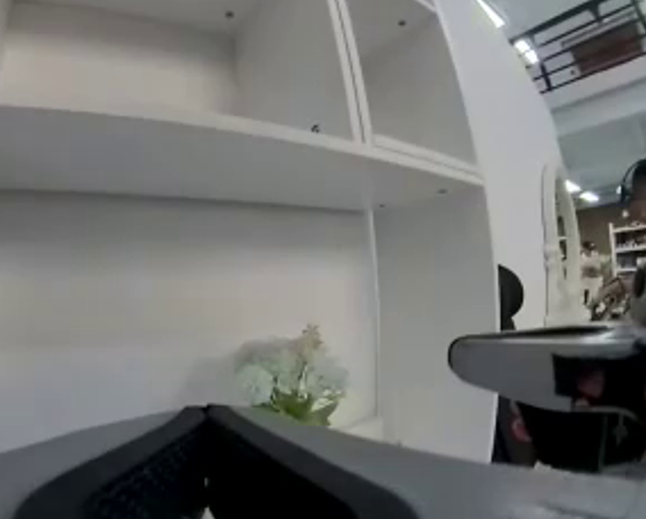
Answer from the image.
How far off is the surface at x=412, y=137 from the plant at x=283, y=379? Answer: 490 millimetres
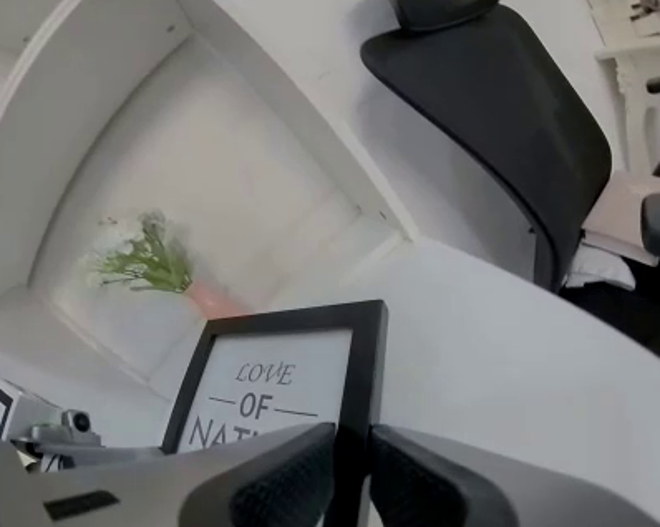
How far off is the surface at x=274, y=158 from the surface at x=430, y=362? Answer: 457 millimetres
